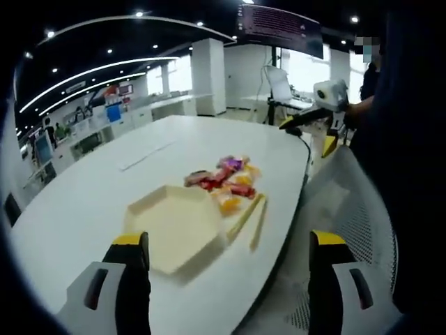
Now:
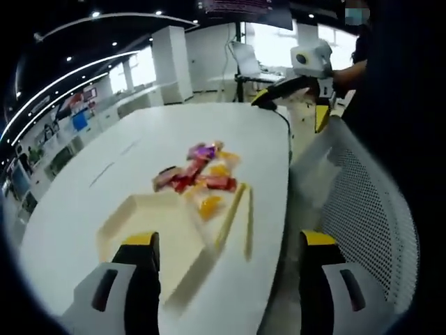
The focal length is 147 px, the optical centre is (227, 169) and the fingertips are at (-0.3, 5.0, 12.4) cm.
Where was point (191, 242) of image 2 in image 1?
[209, 230]
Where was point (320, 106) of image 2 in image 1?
[329, 136]
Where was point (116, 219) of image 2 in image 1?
[145, 201]
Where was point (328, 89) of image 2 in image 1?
[339, 122]
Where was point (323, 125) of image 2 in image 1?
[329, 152]
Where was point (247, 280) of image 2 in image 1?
[247, 268]
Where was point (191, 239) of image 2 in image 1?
[209, 227]
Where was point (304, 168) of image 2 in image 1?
[312, 190]
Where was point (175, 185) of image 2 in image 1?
[204, 186]
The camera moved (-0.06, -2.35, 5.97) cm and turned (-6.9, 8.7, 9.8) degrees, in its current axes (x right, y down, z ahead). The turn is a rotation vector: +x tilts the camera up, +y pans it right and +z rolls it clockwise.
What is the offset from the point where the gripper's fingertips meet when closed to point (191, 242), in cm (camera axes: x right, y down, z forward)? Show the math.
In image 1: (209, 230)
Lens distortion: too large to triangulate
Estimated depth ≈ 20.5 cm
Right of the camera ≈ -5.6 cm
Down from the camera ≈ 11.3 cm
Offset = (right, down, depth) - fingertips = (-5.6, 11.3, 20.5) - (-0.3, 5.0, 12.4) = (-5.3, 6.3, 8.1) cm
If I closed now, would that point be between the fingertips? no
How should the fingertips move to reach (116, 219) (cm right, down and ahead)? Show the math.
In image 1: (145, 201)
Lens distortion: too large to triangulate
Estimated depth ≈ 22.1 cm
Right of the camera ≈ -22.6 cm
Down from the camera ≈ 10.0 cm
Offset = (right, down, depth) - fingertips = (-22.6, 10.0, 22.1) - (-0.3, 5.0, 12.4) = (-22.3, 5.0, 9.7) cm
If I closed now, would that point be between the fingertips? no
